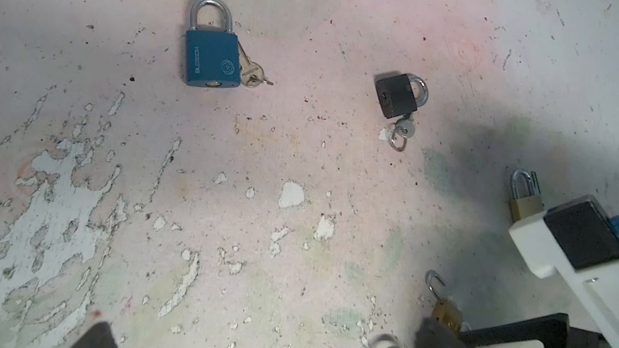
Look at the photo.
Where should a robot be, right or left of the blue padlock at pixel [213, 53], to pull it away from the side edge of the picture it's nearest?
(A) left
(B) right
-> B
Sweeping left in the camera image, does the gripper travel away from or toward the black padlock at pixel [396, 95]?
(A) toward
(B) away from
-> B
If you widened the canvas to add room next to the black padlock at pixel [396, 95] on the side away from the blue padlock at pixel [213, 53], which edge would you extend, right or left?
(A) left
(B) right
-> B
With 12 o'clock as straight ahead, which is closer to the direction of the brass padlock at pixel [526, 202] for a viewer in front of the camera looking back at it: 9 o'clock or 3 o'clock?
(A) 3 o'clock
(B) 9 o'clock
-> B
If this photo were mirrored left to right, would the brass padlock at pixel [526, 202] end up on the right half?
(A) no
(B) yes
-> A
